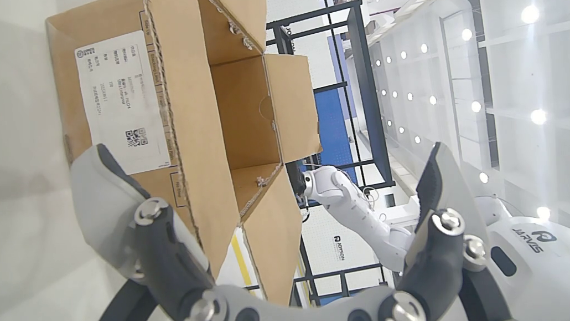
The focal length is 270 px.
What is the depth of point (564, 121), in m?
3.766
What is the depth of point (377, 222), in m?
0.774
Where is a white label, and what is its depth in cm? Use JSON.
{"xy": [115, 75], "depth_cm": 24.1}
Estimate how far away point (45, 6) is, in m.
0.245
